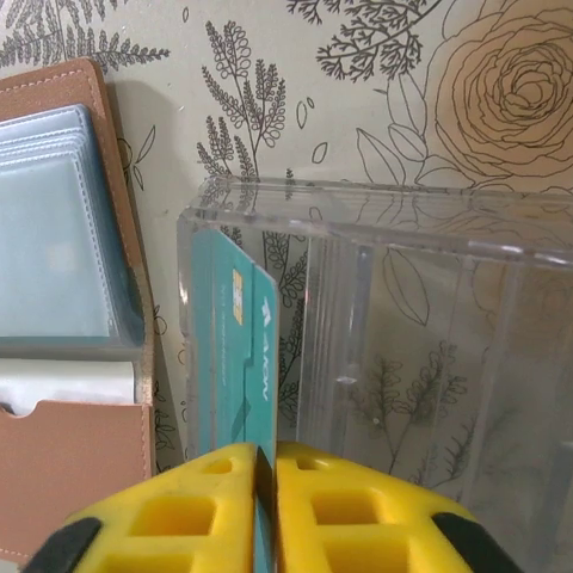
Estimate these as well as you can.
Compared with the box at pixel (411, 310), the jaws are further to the left in the image.
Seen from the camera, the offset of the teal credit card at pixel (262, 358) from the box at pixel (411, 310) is 38 millimetres left, 7 millimetres down and 34 millimetres back.
